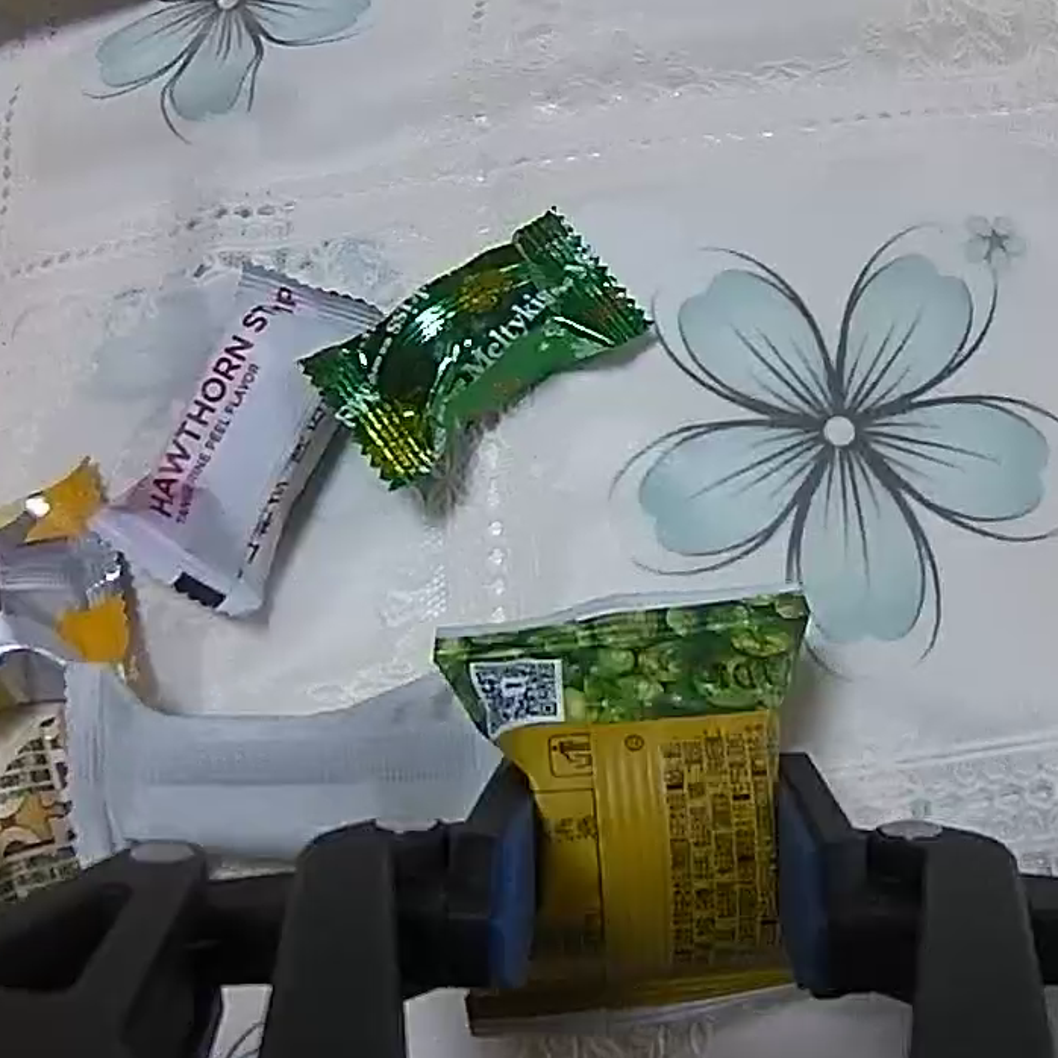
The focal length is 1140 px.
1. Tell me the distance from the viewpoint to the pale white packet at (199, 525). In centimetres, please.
19.5 centimetres
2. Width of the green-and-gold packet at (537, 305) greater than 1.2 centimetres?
yes
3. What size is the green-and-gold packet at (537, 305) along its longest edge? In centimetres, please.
5.6 centimetres
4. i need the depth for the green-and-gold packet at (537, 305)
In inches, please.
7.9 inches
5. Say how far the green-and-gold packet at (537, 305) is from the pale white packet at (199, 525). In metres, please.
0.074 metres
